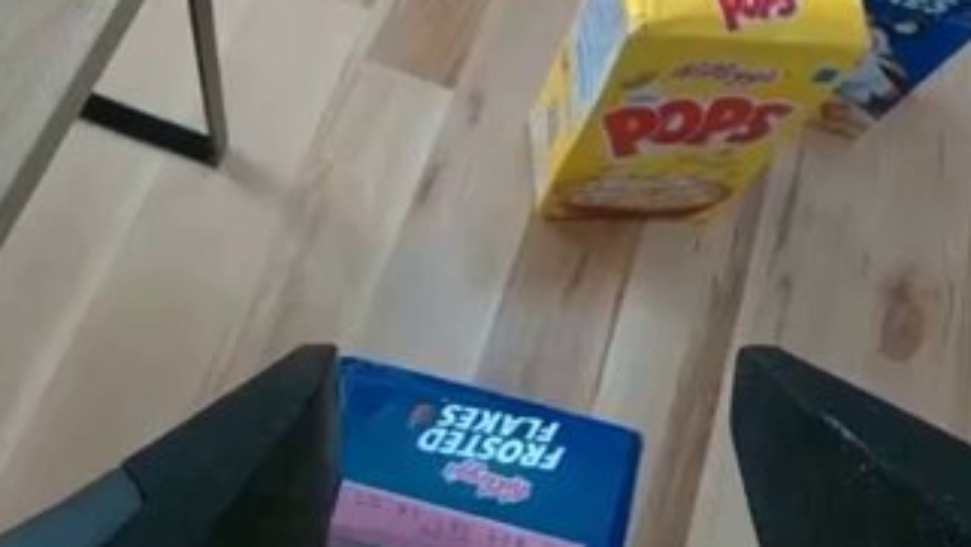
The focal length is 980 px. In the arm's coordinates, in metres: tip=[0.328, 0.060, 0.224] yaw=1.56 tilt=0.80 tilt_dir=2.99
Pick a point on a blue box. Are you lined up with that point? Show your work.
Blue box: at (485, 479)
Spot straight below the gripper: (441, 532)
Offset right in the picture ≈ 0.010 m
Offset up in the picture ≈ 0.011 m
Picture right, in the arm's axes = (cos(yaw), sin(yaw)) = (cos(1.56), sin(1.56)) = (0.011, 1.000)
Picture up, in the arm's axes = (-sin(yaw), cos(yaw)) = (-1.000, 0.011)
Move = offset right · picture right + offset up · picture up = 0.010 · (0.011, 1.000) + 0.011 · (-1.000, 0.011) = (-0.011, 0.010) m
New position = tip + move = (0.328, 0.060) + (-0.011, 0.010) = (0.317, 0.070) m
Length of the move = √((-0.011)² + 0.010²) = 0.015 m
Lined up (within 0.02 m)? 0.015 < 0.02, so yes
